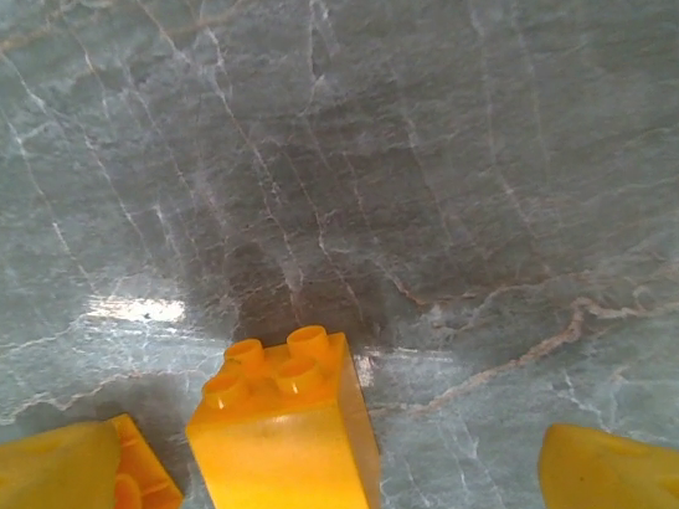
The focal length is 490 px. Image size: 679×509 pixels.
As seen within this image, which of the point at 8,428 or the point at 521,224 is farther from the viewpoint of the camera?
the point at 8,428

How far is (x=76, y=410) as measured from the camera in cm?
13.1

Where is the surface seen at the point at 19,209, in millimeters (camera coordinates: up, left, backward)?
(11, 79, -117)

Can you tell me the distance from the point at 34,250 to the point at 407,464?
0.112 m

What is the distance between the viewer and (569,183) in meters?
0.108

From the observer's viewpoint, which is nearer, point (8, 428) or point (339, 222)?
point (339, 222)

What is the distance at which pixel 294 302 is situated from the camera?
119 millimetres

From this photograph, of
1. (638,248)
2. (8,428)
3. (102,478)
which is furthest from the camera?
(8,428)

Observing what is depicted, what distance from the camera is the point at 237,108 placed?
0.353ft

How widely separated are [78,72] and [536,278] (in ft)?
0.375

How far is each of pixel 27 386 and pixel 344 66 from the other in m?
0.119

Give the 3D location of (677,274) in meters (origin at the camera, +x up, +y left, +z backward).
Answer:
(-0.005, -0.077, -0.111)

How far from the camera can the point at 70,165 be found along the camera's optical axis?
0.371 ft

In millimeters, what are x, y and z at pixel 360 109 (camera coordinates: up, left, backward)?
(31, -5, -106)

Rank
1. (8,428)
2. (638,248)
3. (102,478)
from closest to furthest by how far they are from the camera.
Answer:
1. (102,478)
2. (638,248)
3. (8,428)

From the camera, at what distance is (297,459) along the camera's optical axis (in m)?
0.094

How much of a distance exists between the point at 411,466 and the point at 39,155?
0.400 feet

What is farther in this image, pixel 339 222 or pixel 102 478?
pixel 339 222

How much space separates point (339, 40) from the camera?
0.103 m

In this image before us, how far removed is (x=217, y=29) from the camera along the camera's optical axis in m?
0.103

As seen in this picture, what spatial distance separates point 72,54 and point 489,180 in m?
0.097

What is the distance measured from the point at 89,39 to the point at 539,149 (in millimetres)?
101

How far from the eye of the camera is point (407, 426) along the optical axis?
4.97 inches
